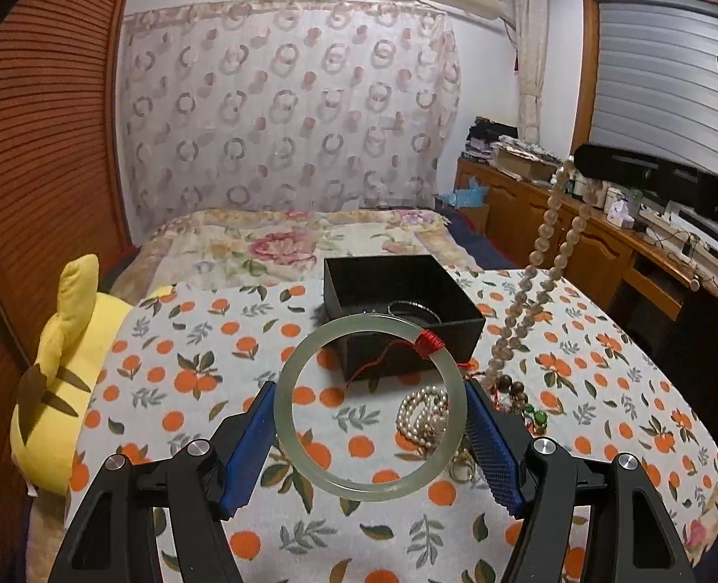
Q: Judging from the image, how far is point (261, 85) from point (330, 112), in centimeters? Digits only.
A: 49.7
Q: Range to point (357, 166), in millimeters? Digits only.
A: 2044
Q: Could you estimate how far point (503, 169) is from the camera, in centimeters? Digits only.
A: 175.4
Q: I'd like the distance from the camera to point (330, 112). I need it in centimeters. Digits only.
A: 180.1
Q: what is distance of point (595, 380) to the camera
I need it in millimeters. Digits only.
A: 274
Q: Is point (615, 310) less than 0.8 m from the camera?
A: No
